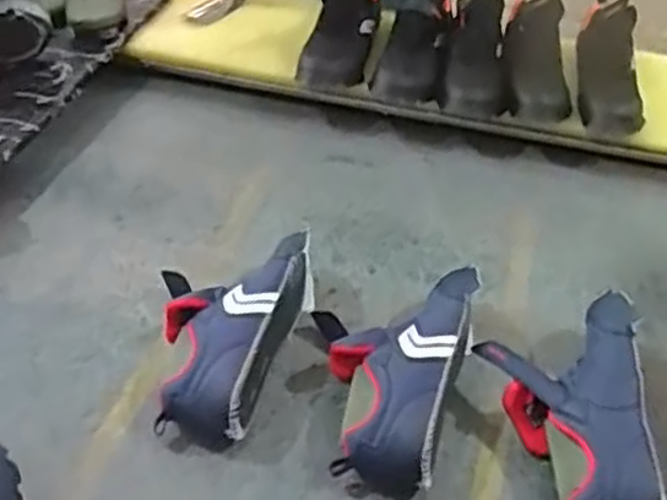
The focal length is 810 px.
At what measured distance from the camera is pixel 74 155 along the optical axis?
1.12m

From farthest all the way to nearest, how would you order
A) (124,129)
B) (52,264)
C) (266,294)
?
1. (124,129)
2. (52,264)
3. (266,294)

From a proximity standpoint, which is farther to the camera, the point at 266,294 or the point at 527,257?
the point at 527,257

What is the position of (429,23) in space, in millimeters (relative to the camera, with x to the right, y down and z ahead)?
(141, -332, 1181)

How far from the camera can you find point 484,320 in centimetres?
94.9

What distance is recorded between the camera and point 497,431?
803mm

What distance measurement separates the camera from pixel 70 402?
2.656ft

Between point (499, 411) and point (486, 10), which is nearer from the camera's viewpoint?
point (499, 411)

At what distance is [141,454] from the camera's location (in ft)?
2.54

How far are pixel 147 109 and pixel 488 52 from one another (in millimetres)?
505

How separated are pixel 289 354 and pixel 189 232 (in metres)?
0.23

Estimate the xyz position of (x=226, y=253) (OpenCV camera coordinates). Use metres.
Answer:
(-0.130, 0.004, 0.988)

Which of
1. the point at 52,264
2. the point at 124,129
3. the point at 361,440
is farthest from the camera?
the point at 124,129

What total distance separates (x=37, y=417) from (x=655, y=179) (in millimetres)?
834

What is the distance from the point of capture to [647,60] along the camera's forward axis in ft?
3.98

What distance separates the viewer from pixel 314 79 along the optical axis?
1149 mm

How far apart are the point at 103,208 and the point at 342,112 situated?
0.38 metres

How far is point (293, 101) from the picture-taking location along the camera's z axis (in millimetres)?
1203

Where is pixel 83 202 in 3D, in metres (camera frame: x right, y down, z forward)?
(-0.315, -0.060, 1.034)

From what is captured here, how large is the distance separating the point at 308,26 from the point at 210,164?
11.66 inches

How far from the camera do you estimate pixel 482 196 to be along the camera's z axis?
1077mm

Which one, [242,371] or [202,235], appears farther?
[202,235]

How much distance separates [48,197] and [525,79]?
0.66 metres
